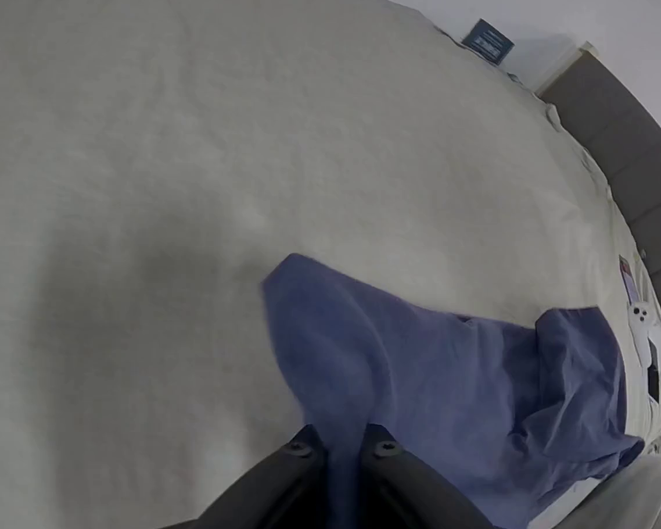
Prompt: camera to the surface at (x=204, y=108) distance pls
Answer in centimeters.
Response: 23.5 centimetres

Prompt: Which of the surface at (x=507, y=314) and the surface at (x=136, y=315) is the camera farther from?
Response: The surface at (x=507, y=314)

Prompt: Depth of the surface at (x=577, y=474) from the viewer? Answer in centimeters.
Response: 21.4 centimetres

Prompt: Determine whether the surface at (x=516, y=447) or the surface at (x=167, y=56) is closer to the camera.
Response: The surface at (x=516, y=447)

